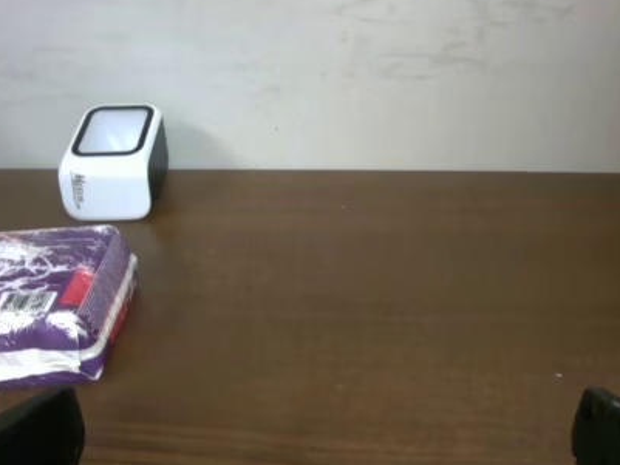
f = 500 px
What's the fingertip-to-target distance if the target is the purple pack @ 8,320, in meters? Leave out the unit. 0.280
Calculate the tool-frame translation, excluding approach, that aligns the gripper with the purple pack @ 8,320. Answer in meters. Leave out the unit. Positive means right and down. (-0.191, 0.104)
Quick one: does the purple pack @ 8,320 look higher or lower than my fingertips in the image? higher
